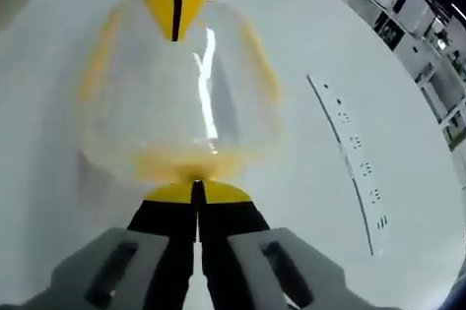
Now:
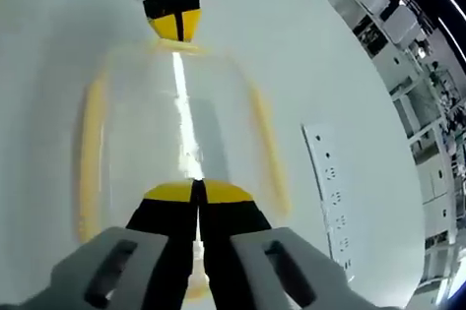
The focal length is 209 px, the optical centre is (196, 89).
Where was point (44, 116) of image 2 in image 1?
[72, 64]
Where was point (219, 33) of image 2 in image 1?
[223, 12]
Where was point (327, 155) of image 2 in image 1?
[340, 104]
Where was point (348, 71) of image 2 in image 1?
[356, 44]
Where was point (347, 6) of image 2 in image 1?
[360, 4]
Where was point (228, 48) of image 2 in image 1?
[231, 21]
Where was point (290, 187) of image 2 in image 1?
[301, 125]
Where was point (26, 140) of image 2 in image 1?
[53, 80]
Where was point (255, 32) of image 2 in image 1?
[258, 12]
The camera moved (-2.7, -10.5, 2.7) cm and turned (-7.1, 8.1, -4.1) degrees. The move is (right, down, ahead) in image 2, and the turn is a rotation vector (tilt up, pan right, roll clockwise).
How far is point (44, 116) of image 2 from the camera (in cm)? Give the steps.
Match in image 1: (72, 64)
Lens distortion: too large to triangulate
Estimated depth ≈ 18.5 cm
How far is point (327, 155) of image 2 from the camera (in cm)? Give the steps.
Match in image 1: (340, 104)
Lens distortion: too large to triangulate
Estimated depth ≈ 28.1 cm
